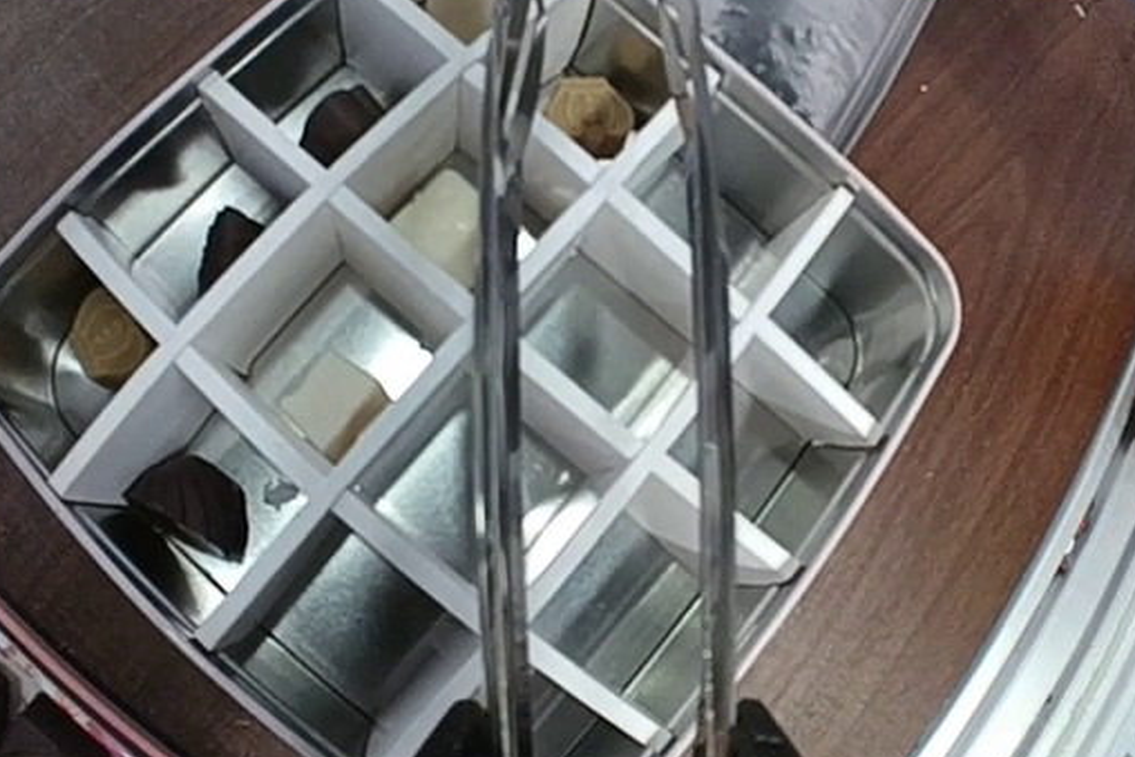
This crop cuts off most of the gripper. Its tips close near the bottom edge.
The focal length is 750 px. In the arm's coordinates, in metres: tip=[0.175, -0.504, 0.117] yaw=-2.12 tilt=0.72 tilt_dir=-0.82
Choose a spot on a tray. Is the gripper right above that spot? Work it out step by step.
Tray: pixel (338, 630)
Spot straight below the gripper: (545, 669)
Offset right in the picture ≈ -0.048 m
Offset up in the picture ≈ 0.001 m
Picture right, in the arm's axes = (cos(yaw), sin(yaw)) = (cos(-2.12), sin(-2.12)) = (-0.522, -0.853)
Picture up, in the arm's axes = (-sin(yaw), cos(yaw)) = (0.853, -0.522)
Move = offset right × picture right + offset up × picture up = -0.048 × (-0.522, -0.853) + 0.001 × (0.853, -0.522) = (0.026, 0.040) m
Goal = tip + move = (0.175, -0.504) + (0.026, 0.040) = (0.201, -0.464) m
Distance to move = √(0.026² + 0.040²) = 0.048 m
Lined up (within 0.02 m)? 0.048 ≥ 0.02, so no
